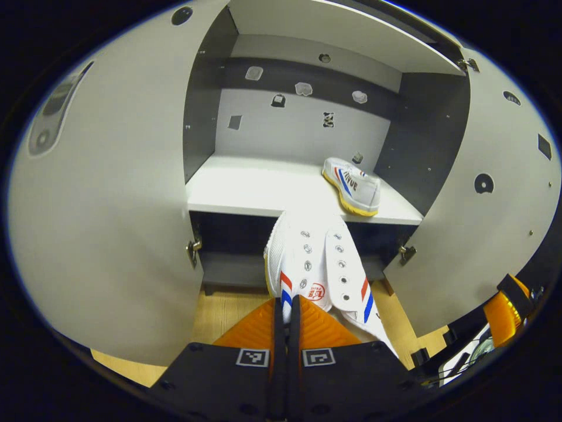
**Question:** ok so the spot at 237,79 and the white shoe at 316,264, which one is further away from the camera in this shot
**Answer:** The spot at 237,79, it's more distant.

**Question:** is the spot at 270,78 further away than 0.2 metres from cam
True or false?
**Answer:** True.

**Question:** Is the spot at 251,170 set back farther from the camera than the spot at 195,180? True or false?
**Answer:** True.

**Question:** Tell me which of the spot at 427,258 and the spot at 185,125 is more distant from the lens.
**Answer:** The spot at 427,258 is the more distant one.

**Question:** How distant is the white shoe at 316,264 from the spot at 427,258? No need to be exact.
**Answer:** That's roughly 0.33 metres.

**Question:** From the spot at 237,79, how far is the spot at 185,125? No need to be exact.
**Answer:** About 0.24 metres apart.

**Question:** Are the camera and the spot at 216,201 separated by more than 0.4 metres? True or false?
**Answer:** False.

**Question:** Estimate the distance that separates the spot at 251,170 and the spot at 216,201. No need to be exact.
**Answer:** It's about 0.16 metres.

